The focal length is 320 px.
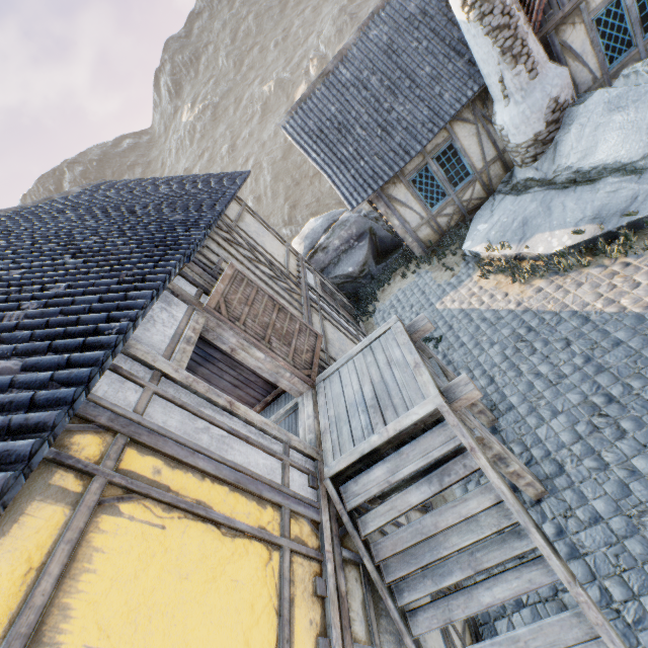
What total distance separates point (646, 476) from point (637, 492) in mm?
249

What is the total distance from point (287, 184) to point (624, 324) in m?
42.0

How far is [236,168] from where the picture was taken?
54656 mm

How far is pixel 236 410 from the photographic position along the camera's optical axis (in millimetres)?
3723

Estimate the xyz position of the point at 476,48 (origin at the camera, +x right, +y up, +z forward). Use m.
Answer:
(3.55, 6.42, 7.54)

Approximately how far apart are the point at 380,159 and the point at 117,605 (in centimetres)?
1010

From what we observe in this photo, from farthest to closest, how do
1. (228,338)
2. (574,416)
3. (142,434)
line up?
(574,416) → (228,338) → (142,434)

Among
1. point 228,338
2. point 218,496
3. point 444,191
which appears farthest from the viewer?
point 444,191

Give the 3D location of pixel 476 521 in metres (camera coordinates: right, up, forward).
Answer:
(1.52, -1.97, 3.23)

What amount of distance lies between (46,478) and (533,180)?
36.3 feet

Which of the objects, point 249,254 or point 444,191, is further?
point 444,191

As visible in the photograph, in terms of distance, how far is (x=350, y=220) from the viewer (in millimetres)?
12234

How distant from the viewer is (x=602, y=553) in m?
4.14

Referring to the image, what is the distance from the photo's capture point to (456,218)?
10.5 metres

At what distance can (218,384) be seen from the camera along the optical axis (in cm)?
609

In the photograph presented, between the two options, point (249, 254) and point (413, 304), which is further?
point (413, 304)

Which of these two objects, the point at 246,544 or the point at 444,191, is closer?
the point at 246,544

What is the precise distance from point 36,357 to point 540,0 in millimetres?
10909

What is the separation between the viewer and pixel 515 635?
9.66 feet

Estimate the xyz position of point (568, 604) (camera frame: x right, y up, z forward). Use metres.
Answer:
(3.08, -3.54, 4.09)

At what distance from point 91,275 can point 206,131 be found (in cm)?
8096

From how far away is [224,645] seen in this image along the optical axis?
2236 millimetres

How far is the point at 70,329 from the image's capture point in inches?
98.9
